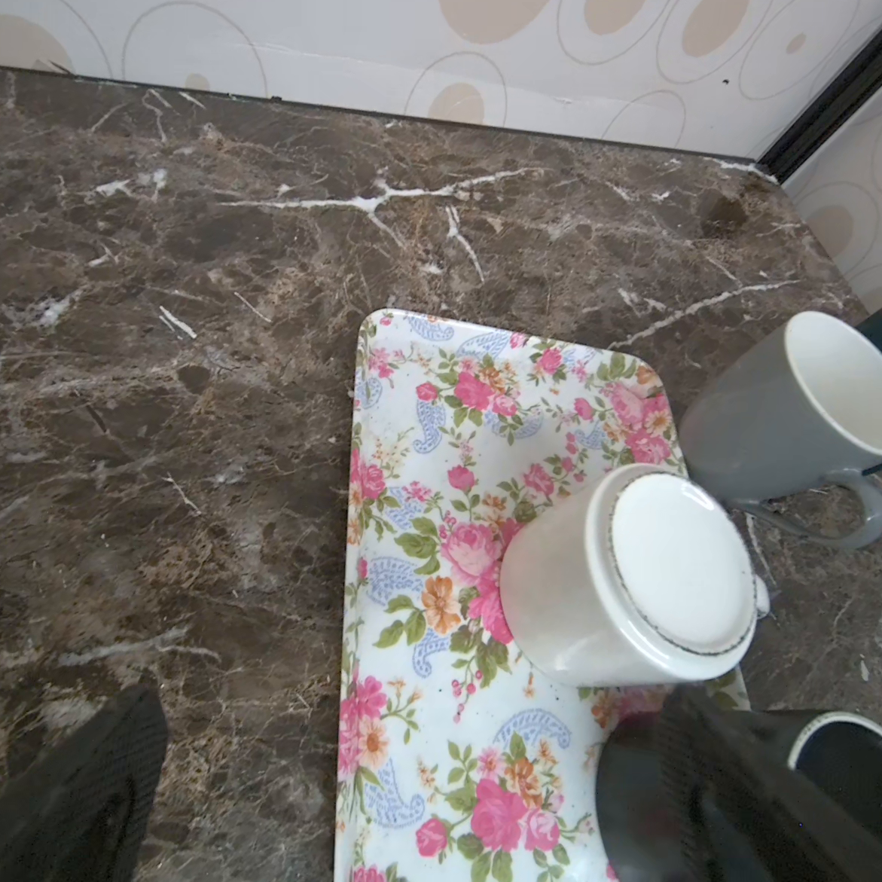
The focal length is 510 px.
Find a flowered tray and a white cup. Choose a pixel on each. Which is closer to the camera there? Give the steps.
Flowered tray: pixel (498, 419), depth ≈ 31.2 cm
White cup: pixel (633, 594), depth ≈ 19.1 cm
Comparison: 19.1 < 31.2
Closer to the camera: white cup
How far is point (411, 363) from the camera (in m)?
0.31
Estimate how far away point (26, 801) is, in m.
0.07
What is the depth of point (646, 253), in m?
0.44
